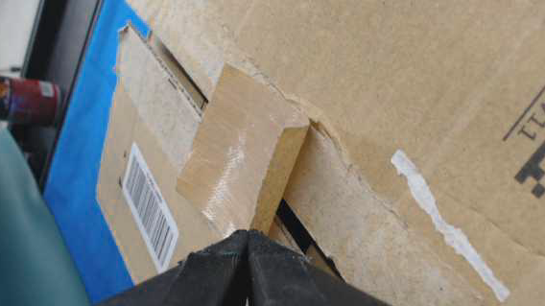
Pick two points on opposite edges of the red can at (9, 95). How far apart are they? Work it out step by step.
Real span ≈ 4.6 cm
Endpoints: (6, 119), (12, 78)
Span in the image = sqrt((12 - 6)^2 + (119 - 78)^2) = 41 px
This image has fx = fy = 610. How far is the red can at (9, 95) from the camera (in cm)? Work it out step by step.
Depth = focal length * real span / span in the image = 610 * 4.6 / 41 = 68.4 cm
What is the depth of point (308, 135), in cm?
17.5
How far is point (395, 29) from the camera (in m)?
0.15
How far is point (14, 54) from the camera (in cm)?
321.2
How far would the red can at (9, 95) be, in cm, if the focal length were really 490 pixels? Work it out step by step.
Depth = focal length * real span / span in the image = 490 * 4.6 / 41 = 55.0 cm
